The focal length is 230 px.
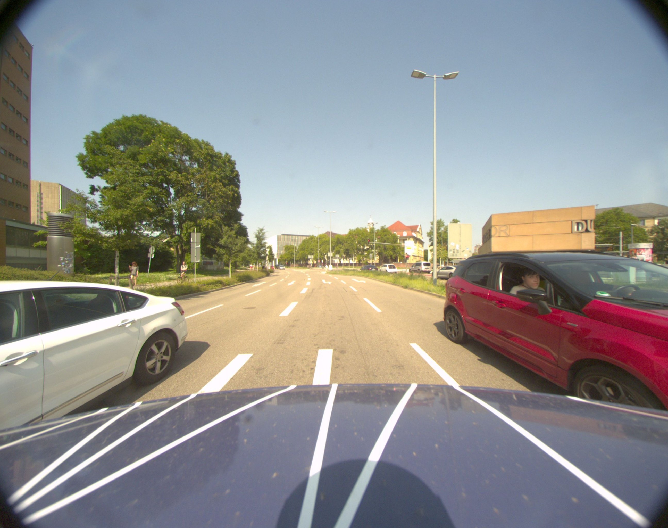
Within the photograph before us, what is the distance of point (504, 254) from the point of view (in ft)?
104

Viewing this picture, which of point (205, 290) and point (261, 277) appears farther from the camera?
point (261, 277)

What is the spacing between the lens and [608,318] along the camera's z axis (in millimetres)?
2116

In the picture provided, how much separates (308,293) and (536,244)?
28.7m

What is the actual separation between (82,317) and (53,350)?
1024 mm

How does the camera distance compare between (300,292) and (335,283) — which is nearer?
(300,292)

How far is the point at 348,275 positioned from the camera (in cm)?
3115

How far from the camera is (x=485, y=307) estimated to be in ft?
11.1

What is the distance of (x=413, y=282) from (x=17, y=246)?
99.9 ft

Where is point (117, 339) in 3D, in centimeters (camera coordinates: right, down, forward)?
(-246, 83, 265)

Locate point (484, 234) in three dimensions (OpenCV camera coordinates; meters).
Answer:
(24.22, -5.22, 38.10)

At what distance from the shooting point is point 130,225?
29.6 feet

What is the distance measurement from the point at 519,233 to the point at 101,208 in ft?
119

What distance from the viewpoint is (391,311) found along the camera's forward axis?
8.14 m

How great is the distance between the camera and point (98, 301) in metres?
2.74

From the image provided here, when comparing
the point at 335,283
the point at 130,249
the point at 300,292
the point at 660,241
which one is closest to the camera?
the point at 130,249

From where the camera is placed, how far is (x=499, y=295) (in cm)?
335

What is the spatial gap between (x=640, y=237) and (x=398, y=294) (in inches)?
4315

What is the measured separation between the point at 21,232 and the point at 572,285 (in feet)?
108

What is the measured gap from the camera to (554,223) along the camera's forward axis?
1045 inches

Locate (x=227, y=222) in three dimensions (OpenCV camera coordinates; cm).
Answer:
(-1516, -614, 3296)

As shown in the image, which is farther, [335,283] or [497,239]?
[497,239]

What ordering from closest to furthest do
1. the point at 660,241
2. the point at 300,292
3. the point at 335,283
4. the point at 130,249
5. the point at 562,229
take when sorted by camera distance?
the point at 130,249 → the point at 300,292 → the point at 335,283 → the point at 562,229 → the point at 660,241
